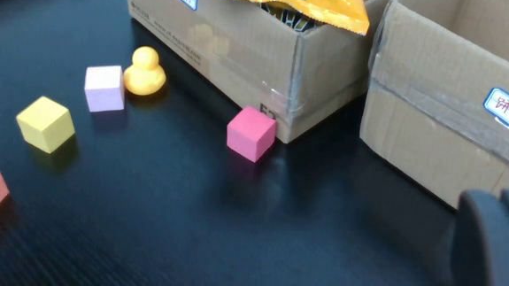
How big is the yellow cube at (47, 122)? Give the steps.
True span ~ 5.0 cm
Opposite edges: (27, 140), (65, 108)
Apparent span = sqrt((65 - 27)**2 + (140 - 108)**2) = 50 px
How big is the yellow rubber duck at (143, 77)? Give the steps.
True span ~ 5.2 cm
Opposite edges: (136, 94), (156, 52)
Apparent span = sqrt((156 - 136)**2 + (94 - 52)**2) = 47 px
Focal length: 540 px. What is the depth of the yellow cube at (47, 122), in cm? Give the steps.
Distance from the camera = focal length * true span / apparent span = 540 * 5.0 / 50 = 54.0 cm
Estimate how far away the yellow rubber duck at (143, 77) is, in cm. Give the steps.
Distance from the camera = focal length * true span / apparent span = 540 * 5.2 / 47 = 59.7 cm
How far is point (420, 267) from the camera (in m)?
0.487
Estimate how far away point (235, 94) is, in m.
0.602
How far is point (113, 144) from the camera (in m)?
0.562
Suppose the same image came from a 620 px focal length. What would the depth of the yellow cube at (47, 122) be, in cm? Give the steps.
Distance from the camera = focal length * true span / apparent span = 620 * 5.0 / 50 = 62.0 cm
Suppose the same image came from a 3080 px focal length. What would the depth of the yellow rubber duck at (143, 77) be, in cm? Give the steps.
Distance from the camera = focal length * true span / apparent span = 3080 * 5.2 / 47 = 340.8 cm
